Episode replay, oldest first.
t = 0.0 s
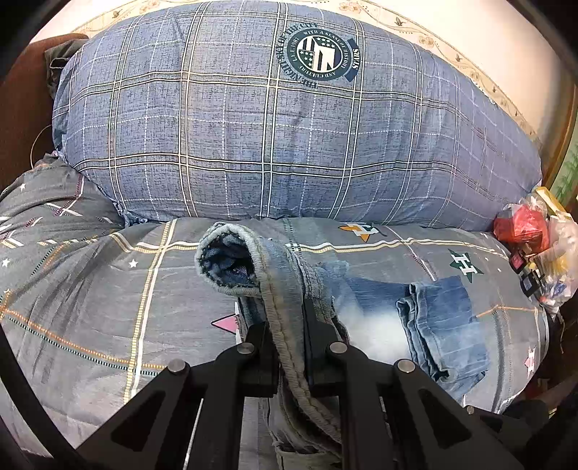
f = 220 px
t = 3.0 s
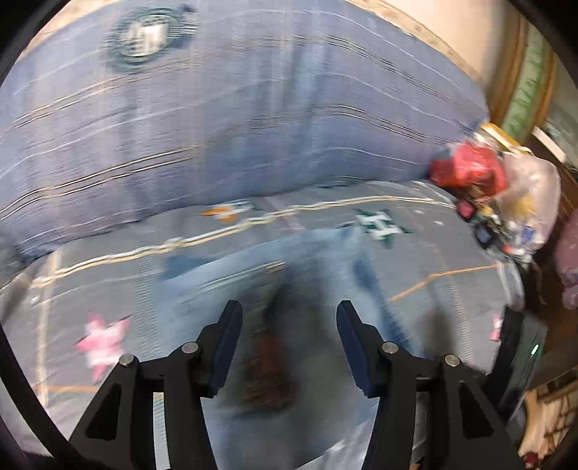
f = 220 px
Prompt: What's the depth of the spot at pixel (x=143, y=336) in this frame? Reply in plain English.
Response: The depth at the spot at pixel (x=143, y=336) is 7.8in.

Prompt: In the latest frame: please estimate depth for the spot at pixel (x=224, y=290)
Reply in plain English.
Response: The distance from the camera to the spot at pixel (x=224, y=290) is 7.0in.

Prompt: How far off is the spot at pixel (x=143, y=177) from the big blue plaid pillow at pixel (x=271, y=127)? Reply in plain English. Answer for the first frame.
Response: From the big blue plaid pillow at pixel (x=271, y=127) to the spot at pixel (x=143, y=177) it is 9.5in.

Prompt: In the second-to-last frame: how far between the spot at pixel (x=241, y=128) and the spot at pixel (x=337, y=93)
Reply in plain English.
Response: The 3D distance between the spot at pixel (x=241, y=128) and the spot at pixel (x=337, y=93) comes to 7.1in.

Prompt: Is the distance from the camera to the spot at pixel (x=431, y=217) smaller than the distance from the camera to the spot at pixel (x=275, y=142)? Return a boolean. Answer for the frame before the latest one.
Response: False

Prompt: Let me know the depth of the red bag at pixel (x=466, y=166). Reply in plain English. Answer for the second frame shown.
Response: The range from the camera to the red bag at pixel (x=466, y=166) is 17.1in.

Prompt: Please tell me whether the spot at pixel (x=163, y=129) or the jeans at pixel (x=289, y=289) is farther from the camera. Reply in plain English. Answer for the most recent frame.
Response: Given the spot at pixel (x=163, y=129) and the jeans at pixel (x=289, y=289), the farther one from the lens is the spot at pixel (x=163, y=129).

